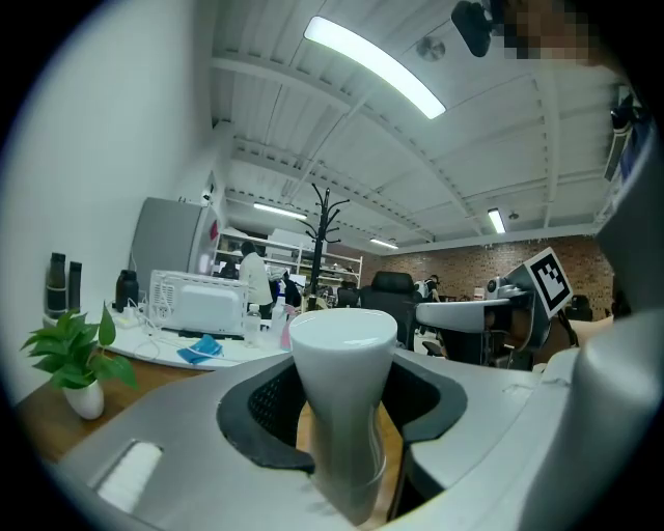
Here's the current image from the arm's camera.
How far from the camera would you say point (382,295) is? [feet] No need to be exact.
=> ~4 feet.
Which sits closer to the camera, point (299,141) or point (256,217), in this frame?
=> Point (299,141).
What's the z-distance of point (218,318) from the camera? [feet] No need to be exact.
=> ~2 feet.
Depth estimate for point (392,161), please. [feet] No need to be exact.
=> ~6 feet.
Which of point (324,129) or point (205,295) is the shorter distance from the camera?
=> Point (205,295).
